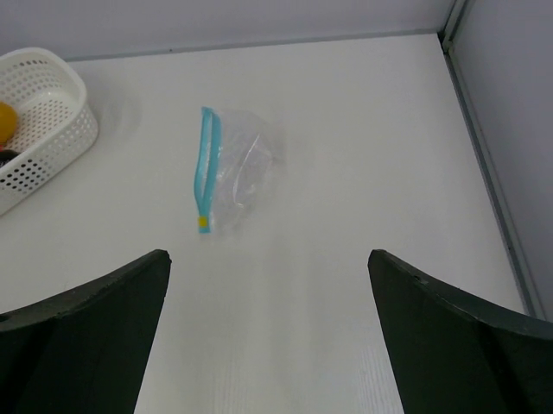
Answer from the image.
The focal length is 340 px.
what depth is the spot at pixel (321, 325) at
Round it.
Answer:
43cm
What's the camera depth reading for the spot at pixel (60, 380)? Round it.
Answer:
7cm
how far is it the spot at pixel (205, 244) to the spot at pixel (121, 352)
Round it.
Answer:
40cm
Need depth of the spot at pixel (247, 47) from the camera. Round it.
Answer:
68cm
What is the depth value of the spot at pixel (121, 352)? Round it.
Answer:
10cm
Which one's nearer, the spot at pixel (438, 331) or the spot at pixel (205, 244)?
Answer:
the spot at pixel (438, 331)
